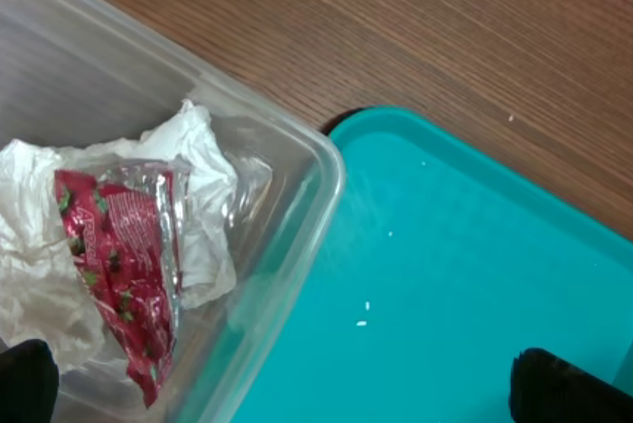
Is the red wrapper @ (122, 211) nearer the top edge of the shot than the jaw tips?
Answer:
Yes.
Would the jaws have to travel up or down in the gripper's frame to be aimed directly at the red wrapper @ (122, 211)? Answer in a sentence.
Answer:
In gripper coordinates, pointing straight at the red wrapper @ (122, 211) requires the gripper to move down.
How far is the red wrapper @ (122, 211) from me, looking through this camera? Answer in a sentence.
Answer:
The distance from the camera to the red wrapper @ (122, 211) is 23.7cm.
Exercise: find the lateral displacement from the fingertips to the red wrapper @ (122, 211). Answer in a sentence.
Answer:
Taken left-right from the claw, the red wrapper @ (122, 211) is located 8.0cm to the left.
